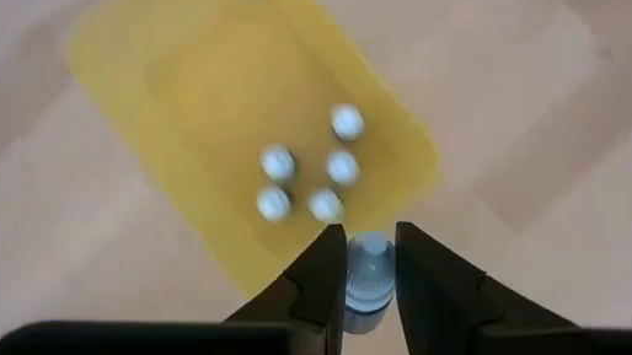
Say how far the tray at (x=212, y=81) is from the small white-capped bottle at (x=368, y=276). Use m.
0.222 m

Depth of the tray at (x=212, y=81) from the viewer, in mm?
279 mm

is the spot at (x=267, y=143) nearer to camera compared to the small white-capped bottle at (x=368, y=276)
no

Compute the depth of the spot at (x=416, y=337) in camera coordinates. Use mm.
79 mm

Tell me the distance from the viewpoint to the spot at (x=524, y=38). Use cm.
26.6 cm

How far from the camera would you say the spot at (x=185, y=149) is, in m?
0.278 m

